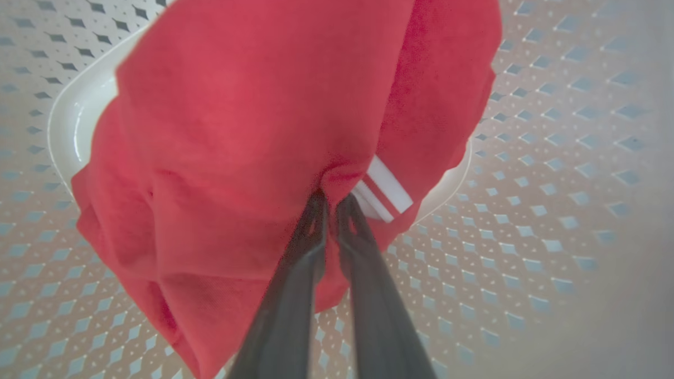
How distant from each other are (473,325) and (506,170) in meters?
0.102

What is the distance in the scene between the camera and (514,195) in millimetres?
169

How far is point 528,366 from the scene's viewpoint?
105mm

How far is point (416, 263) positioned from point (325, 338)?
71mm

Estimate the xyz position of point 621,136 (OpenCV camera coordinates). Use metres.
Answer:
(0.123, -0.023, 0.113)

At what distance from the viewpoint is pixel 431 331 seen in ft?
0.451

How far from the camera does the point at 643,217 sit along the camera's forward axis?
108 mm

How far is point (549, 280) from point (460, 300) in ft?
0.136

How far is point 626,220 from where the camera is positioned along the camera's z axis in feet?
0.372

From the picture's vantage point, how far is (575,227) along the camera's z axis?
0.132 metres

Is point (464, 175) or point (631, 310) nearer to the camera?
point (631, 310)

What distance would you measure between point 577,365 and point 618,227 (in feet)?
0.205

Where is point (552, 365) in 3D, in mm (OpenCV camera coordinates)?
(80, 66, 100)

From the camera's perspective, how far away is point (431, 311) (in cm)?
14.7

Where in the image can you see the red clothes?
(234, 130)

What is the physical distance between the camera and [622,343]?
9.2cm

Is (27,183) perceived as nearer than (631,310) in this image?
No
